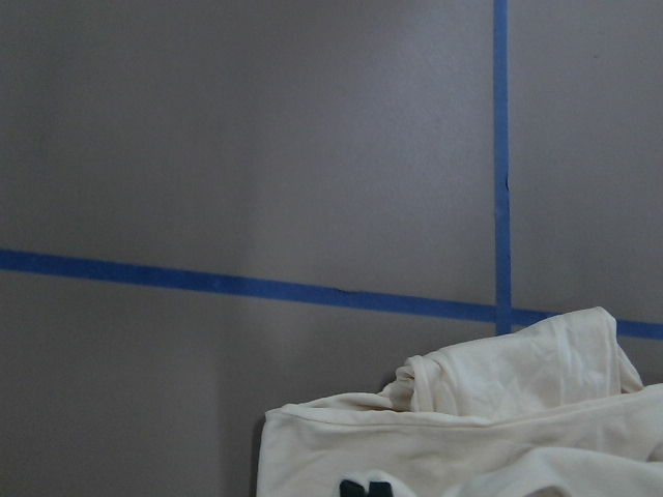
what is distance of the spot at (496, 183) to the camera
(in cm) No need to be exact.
30 centimeters

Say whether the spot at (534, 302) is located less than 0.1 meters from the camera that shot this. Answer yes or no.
no

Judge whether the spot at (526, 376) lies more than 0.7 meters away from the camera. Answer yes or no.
no

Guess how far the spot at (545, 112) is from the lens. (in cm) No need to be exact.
32 centimeters

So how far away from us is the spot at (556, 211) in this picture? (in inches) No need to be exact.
12 inches

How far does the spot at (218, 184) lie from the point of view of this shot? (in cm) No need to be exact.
27 centimeters

